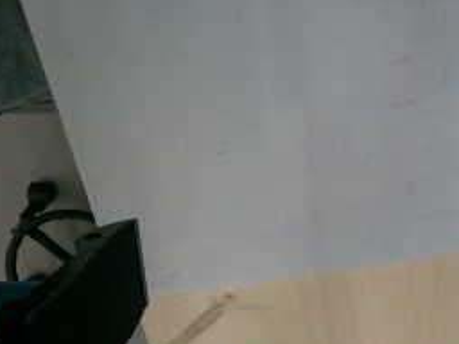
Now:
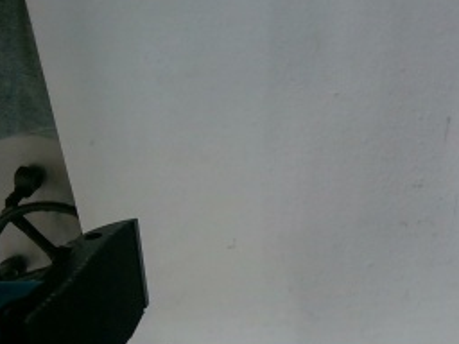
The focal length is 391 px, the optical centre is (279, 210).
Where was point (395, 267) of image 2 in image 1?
[394, 156]
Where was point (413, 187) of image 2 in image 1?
[398, 63]
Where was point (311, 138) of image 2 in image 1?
[288, 23]
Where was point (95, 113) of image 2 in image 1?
[78, 25]
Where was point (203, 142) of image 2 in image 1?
[184, 41]
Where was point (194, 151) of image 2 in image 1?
[176, 52]
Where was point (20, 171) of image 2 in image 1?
[32, 186]
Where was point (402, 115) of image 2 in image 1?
out of view
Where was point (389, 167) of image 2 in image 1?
[371, 44]
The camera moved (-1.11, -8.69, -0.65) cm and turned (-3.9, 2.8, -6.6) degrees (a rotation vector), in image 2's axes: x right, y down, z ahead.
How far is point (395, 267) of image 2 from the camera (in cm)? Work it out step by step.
In image 1: (394, 156)
Lens distortion: small
Corrected for the turn = (394, 156) rotated by (3.9, -2.8, 6.6) degrees = (382, 142)
Disparity in y = 142 - 267 = -125 px
Pixels from centre = 142 - 210 = -68 px
Depth = (focal length * move down - pixels from centre * move ahead) / disparity = (391 * (-8.69) - (-68) * (-0.65)) / (-125) = (-3397.79 - 44.2) / (-125) = -3441.99 / (-125) = 27.5 cm
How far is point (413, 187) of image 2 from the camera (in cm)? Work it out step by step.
In image 1: (398, 63)
Lens distortion: small
Corrected for the turn = (398, 63) rotated by (3.9, -2.8, 6.6) degrees = (398, 48)
Disparity in y = 48 - 187 = -139 px
Pixels from centre = 48 - 210 = -162 px
Depth = (focal length * move down - pixels from centre * move ahead) / disparity = (391 * (-8.69) - (-162) * (-0.65)) / (-139) = (-3397.79 - 105.3) / (-139) = -3503.09 / (-139) = 25.2 cm
